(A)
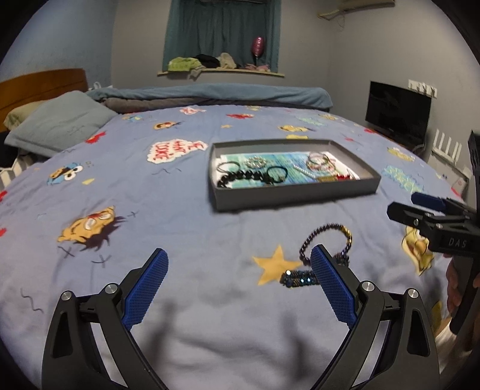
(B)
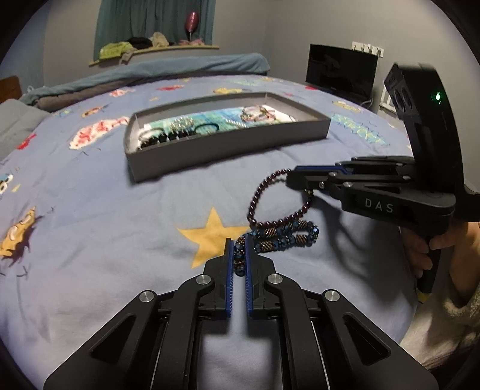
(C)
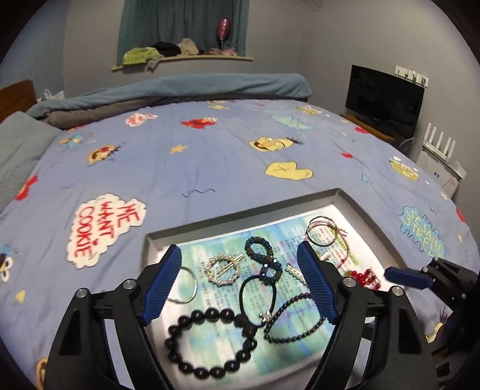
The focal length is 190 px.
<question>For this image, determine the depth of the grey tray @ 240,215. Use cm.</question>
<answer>23.3 centimetres.</answer>
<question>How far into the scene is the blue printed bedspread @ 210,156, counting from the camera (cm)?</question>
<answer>Its depth is about 41.1 centimetres.</answer>
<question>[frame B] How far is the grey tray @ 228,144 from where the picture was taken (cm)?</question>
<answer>It's 20.0 centimetres away.</answer>
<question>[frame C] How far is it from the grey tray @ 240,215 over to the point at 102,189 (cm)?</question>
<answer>approx 29.4 centimetres</answer>
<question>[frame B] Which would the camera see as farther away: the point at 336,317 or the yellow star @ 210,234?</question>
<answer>That's the yellow star @ 210,234.</answer>
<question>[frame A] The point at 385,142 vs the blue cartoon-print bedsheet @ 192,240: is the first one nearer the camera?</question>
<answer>No</answer>
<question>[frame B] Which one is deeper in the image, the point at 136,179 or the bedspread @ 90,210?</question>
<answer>The point at 136,179, it's more distant.</answer>
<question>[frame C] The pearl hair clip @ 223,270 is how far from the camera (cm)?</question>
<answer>It's roughly 20.4 centimetres from the lens.</answer>
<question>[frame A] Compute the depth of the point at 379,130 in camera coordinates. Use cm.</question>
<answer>The depth is 133.7 centimetres.</answer>
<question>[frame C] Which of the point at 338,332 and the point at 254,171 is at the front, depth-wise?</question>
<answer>The point at 338,332 is closer to the camera.</answer>
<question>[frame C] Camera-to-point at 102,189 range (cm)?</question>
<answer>Looks like 30.1 centimetres.</answer>
